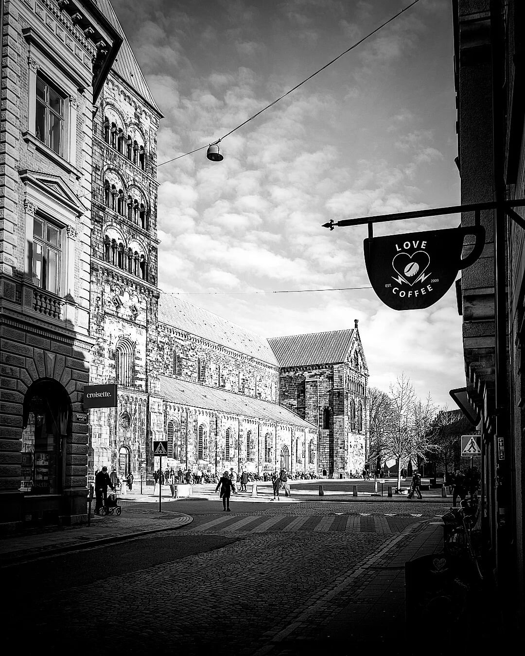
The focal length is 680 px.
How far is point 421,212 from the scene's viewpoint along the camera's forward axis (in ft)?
17.5

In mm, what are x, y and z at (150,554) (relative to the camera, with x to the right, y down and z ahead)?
(-2360, 4765, 14367)

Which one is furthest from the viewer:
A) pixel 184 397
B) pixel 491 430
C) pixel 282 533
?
pixel 184 397

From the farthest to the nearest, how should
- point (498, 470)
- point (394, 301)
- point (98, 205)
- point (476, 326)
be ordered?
point (98, 205), point (476, 326), point (498, 470), point (394, 301)

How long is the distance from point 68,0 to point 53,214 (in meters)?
6.52

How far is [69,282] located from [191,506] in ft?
46.4

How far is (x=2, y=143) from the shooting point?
17062 millimetres

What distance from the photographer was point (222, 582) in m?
10.7

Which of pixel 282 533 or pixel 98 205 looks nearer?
pixel 282 533

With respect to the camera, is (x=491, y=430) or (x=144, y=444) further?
(x=144, y=444)

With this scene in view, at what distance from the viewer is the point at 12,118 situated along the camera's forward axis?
57.0 ft

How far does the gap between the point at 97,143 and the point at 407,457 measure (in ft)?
132

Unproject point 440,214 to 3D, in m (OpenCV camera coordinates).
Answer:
(1.38, -0.88, 5.32)

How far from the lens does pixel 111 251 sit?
4447 centimetres

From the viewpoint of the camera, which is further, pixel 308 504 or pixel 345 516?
pixel 308 504

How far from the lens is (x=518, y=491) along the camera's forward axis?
5973mm

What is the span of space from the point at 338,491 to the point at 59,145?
113ft

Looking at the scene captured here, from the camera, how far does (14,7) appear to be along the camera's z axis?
17656 mm

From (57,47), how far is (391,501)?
978 inches

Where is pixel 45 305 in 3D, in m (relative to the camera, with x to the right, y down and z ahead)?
(-5.78, -0.60, 18.20)

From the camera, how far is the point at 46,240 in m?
18.8

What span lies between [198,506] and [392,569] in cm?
1923

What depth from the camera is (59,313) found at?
18.9m
